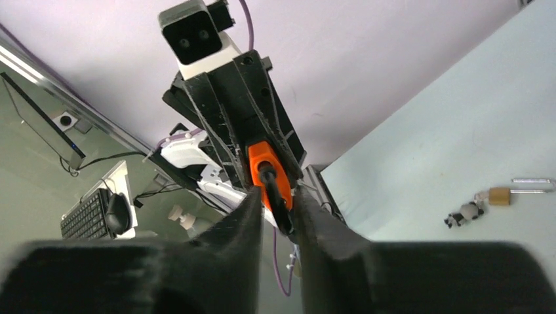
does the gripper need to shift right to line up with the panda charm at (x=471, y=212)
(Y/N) Y
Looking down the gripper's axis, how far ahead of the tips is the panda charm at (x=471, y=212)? 13.8 cm
